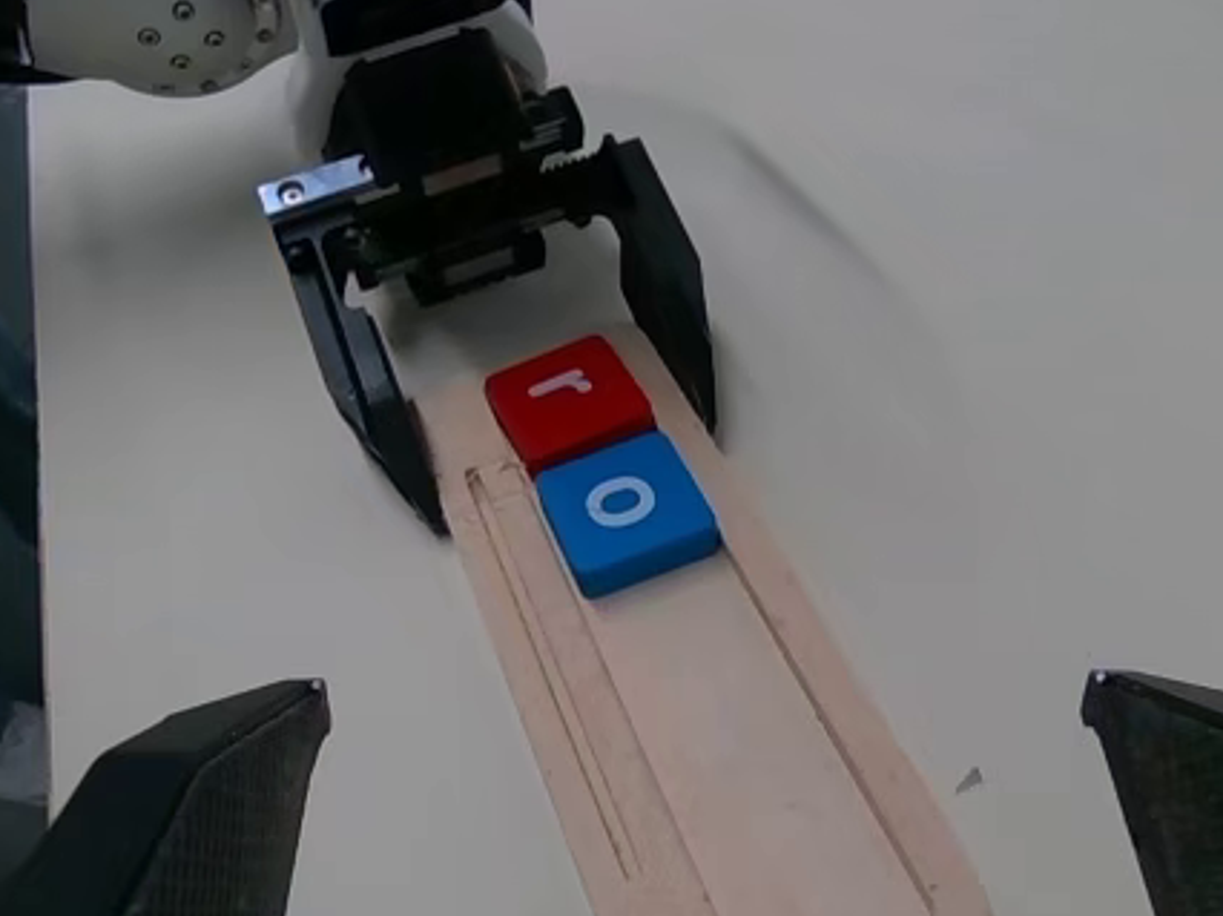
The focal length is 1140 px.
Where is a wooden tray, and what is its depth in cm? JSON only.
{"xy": [773, 868], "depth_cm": 20.2}
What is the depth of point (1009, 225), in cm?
31.2
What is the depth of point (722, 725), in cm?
22.0
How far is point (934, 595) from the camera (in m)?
0.238
